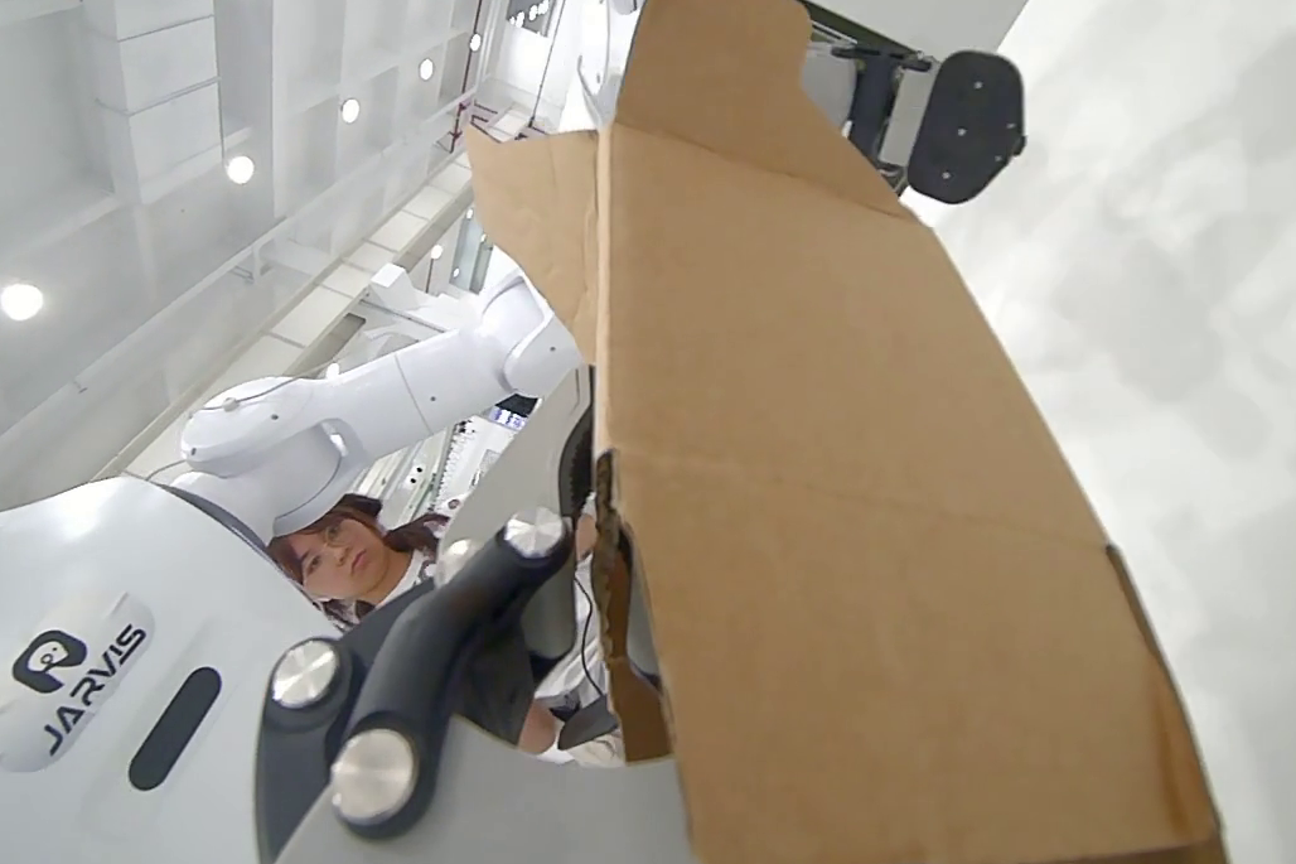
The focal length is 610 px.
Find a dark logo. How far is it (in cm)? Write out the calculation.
Location: (37, 667)
Edge pixels: (28, 686), (70, 636)
Apparent size = sqrt((70 - 28)**2 + (686 - 636)**2) = 65 px
Physical size ~ 3.1 cm
Distance from the camera = focal length * physical size / apparent size = 610 * 3.1 / 65 = 29.1 cm
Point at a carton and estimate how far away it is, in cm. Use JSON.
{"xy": [905, 650], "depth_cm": 6.0}
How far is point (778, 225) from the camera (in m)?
0.10
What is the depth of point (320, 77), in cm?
496.0
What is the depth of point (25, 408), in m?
3.77
